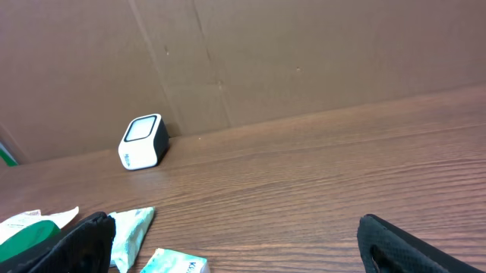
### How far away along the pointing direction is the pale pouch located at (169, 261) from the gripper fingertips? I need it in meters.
Approx. 0.122m

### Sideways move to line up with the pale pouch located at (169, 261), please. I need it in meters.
Left: 0.082m

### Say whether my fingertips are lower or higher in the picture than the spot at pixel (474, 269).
Higher

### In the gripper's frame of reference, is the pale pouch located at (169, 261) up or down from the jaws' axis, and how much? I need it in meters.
Down: 0.176m

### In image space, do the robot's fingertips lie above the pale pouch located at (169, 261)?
Yes

